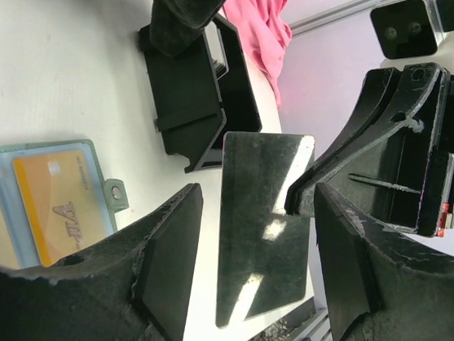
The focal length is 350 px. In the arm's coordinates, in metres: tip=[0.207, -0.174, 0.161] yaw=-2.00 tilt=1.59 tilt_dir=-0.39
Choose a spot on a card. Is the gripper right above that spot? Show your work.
Card: at (68, 222)
Spot straight below the gripper: (238, 195)
Offset right in the picture ≈ 0.023 m (as if seen from straight overhead; perspective puts the point's pixel left of the landing spot)
Offset up in the picture ≈ 0.032 m (as if seen from straight overhead; perspective puts the point's pixel below the landing spot)
Picture right, in the arm's axes = (cos(yaw), sin(yaw)) = (cos(-2.00), sin(-2.00)) = (-0.416, -0.909)
Picture up, in the arm's axes = (-sin(yaw), cos(yaw)) = (0.909, -0.416)
Move = offset right × picture right + offset up × picture up = 0.023 × (-0.416, -0.909) + 0.032 × (0.909, -0.416) = (0.020, -0.034) m
Target = tip + move = (0.207, -0.174) + (0.020, -0.034) = (0.227, -0.208) m
Distance to move = √(0.020² + (-0.034)²) = 0.039 m
Lined up (within 0.02 m)? 0.039 ≥ 0.02, so no
